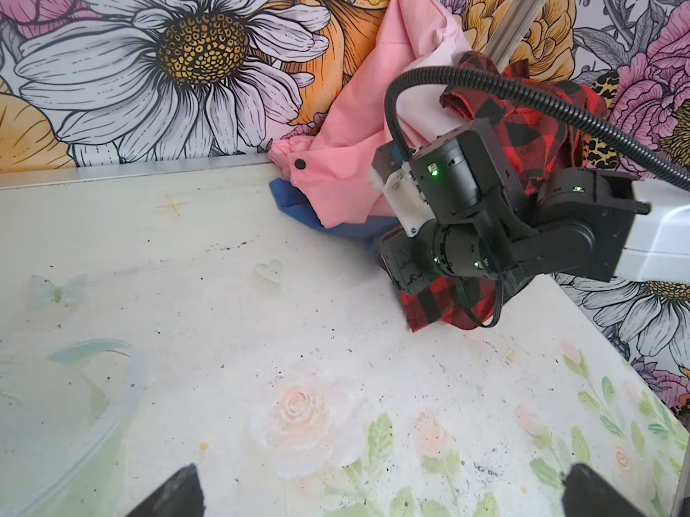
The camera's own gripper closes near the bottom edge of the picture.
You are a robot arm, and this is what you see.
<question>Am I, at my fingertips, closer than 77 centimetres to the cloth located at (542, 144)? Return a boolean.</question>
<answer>True</answer>
